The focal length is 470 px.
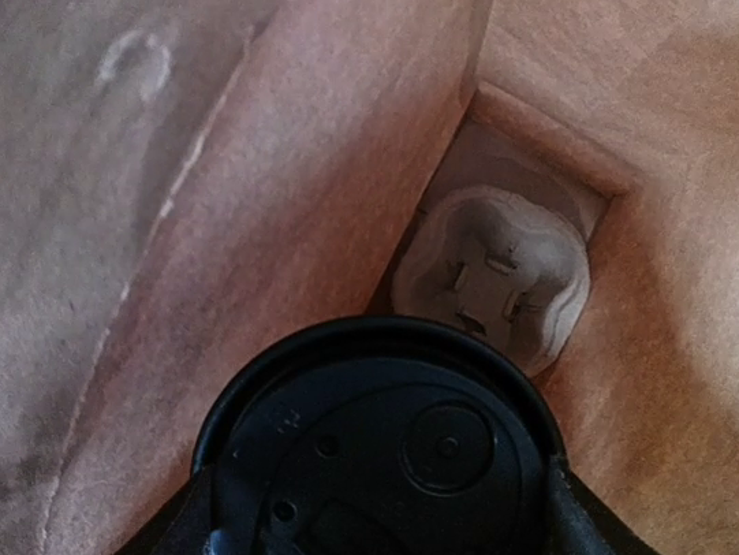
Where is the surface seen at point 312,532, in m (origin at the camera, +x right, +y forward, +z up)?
(-0.011, 0.084, -0.050)

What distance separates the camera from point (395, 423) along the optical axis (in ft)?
0.29

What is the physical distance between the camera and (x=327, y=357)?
0.310 feet

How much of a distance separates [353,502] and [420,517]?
1.4 centimetres

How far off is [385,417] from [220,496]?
3.7cm

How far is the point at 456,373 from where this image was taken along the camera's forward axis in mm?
92

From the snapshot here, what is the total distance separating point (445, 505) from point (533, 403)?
28mm

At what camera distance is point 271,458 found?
0.09 m

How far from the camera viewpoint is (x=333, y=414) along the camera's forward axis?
0.09 meters

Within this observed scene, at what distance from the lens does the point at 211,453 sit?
0.302 ft

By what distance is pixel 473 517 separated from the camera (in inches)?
3.31

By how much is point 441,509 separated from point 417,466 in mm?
10

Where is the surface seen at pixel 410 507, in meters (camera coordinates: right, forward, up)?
(0.008, 0.085, -0.045)

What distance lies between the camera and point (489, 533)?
0.271 feet

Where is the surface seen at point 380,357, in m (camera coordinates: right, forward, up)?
(0.002, 0.094, -0.016)

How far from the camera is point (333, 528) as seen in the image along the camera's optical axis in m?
0.08
